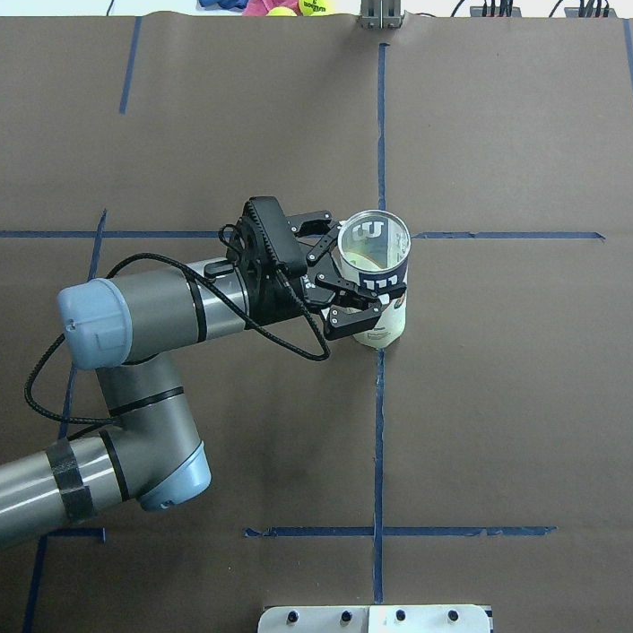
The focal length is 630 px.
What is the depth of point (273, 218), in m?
0.560
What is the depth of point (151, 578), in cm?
73.5
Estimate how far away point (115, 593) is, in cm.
73.2
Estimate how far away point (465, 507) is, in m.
0.765
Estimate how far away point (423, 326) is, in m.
0.853
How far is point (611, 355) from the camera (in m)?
0.836
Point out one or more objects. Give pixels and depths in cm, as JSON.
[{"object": "clear tennis ball can", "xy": [374, 246], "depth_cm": 73.6}, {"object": "pink cloth", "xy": [263, 0], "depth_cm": 115.9}, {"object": "aluminium frame post", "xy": [380, 7], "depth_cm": 99.0}]
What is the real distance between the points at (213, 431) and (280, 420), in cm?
8.5
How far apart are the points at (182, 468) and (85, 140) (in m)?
0.582
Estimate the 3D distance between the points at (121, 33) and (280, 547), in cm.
84.4
